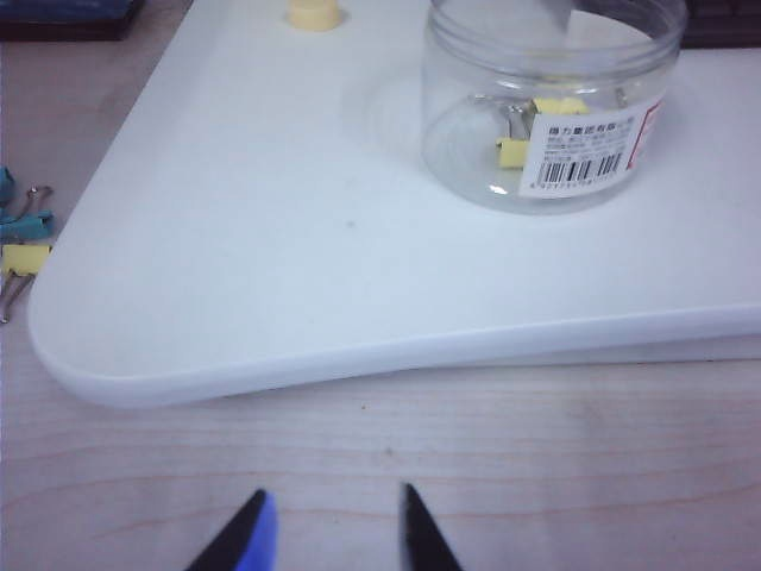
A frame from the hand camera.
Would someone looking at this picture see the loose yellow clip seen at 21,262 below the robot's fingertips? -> no
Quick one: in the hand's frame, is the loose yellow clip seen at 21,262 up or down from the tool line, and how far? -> down: 4.6 centimetres
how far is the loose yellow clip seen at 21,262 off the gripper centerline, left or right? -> left: 18.4 centimetres
